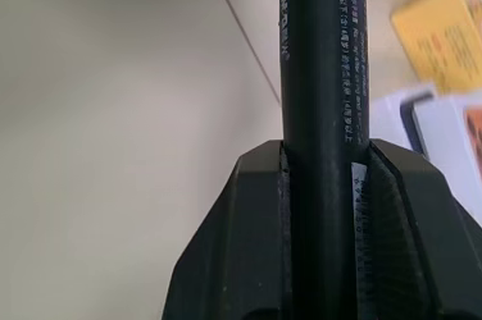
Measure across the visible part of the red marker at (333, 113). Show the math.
Actual size ≈ 1.6 cm
Edge pixels: (284, 115), (367, 112)
Apparent size = √((367 - 284)² + (115 - 112)²) = 83 px
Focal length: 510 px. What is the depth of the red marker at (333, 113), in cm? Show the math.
Distance = focal length × actual size / apparent size = 510 × 1.6 / 83 = 9.8 cm
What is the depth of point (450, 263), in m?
0.06
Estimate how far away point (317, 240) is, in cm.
8.5
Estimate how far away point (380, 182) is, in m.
0.08
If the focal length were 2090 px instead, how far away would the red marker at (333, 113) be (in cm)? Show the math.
Distance = focal length × actual size / apparent size = 2090 × 1.6 / 83 = 40.3 cm
